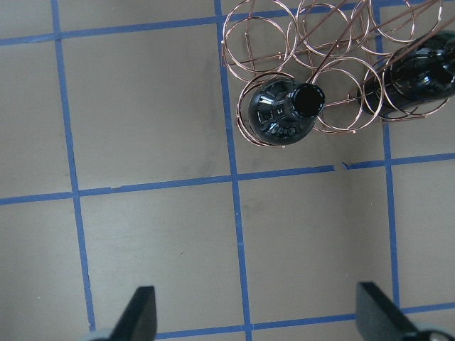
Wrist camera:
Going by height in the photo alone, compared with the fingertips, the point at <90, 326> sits lower.
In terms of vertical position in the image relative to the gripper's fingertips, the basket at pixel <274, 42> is further up.
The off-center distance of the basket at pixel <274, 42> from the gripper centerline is 5.4 cm to the right.
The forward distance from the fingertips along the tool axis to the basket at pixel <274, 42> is 35.6 cm.
